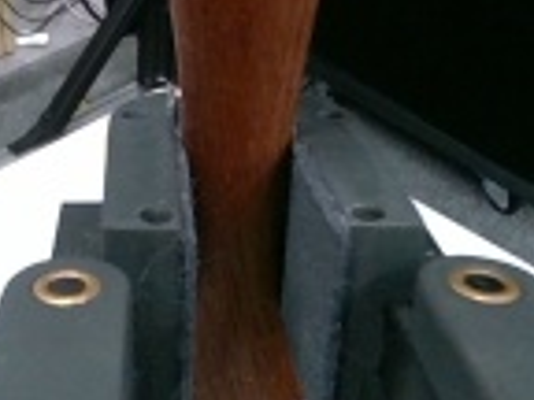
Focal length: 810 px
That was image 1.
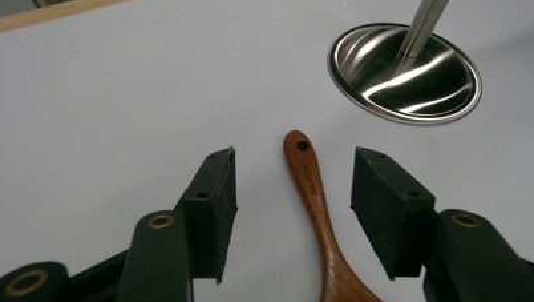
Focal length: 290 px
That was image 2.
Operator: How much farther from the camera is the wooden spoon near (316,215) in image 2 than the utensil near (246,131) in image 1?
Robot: 9.9 cm.
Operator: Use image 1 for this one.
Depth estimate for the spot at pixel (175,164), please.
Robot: 9.0 cm.
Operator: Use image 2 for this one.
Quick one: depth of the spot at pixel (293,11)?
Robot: 34.5 cm.
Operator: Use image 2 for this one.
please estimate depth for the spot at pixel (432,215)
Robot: 7.1 cm.
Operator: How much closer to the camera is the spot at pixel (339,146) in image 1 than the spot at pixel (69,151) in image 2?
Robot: 13.5 cm.
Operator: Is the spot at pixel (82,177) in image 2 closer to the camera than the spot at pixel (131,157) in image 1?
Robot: No.
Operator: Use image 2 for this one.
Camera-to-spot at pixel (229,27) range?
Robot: 32.5 cm.
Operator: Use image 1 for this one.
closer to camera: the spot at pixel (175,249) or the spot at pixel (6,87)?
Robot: The spot at pixel (175,249).
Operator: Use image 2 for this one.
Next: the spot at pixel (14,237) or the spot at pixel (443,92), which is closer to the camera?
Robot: The spot at pixel (14,237).
